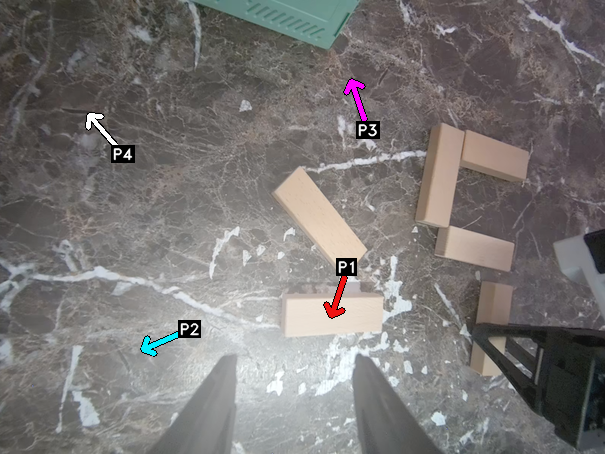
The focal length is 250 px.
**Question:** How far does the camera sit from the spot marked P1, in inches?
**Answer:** 8.4 inches

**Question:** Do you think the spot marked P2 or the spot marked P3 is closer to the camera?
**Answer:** The spot marked P2

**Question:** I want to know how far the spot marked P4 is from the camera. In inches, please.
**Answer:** 6.7 inches

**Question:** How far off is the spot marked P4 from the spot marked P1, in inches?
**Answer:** 8.8 inches

